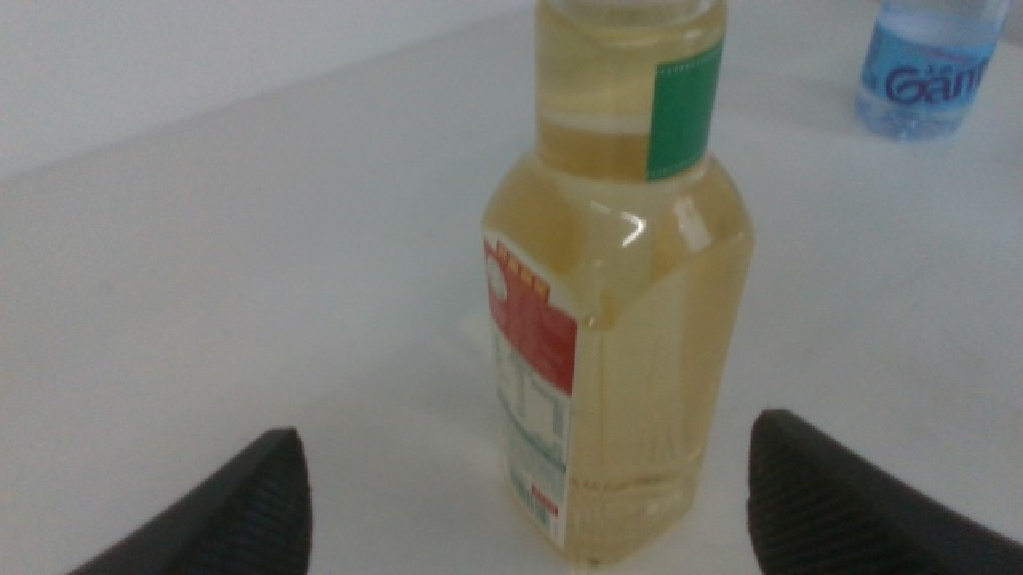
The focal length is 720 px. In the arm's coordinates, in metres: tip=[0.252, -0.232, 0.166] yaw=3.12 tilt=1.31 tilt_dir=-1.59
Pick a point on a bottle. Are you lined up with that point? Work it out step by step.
Bottle: pixel (935, 34)
Where the gripper would land, going straight down: below the image
Offset right in the image ≈ 0.227 m
Offset up in the image ≈ 0.314 m
Image right, in the arm's axes = (cos(yaw), sin(yaw)) = (cos(3.12), sin(3.12)) = (-1.000, 0.022)
Image up, in the arm's axes = (-sin(yaw), cos(yaw)) = (-0.022, -1.000)
Move = offset right · image right + offset up · image up = 0.227 · (-1.000, 0.022) + 0.314 · (-0.022, -1.000) = (-0.234, -0.309) m
Goal = tip + move = (0.252, -0.232) + (-0.234, -0.309) = (0.018, -0.541) m
Distance to move = √((-0.234)² + (-0.309)²) = 0.388 m
Lined up (within 0.02 m)? 0.388 ≥ 0.02, so no
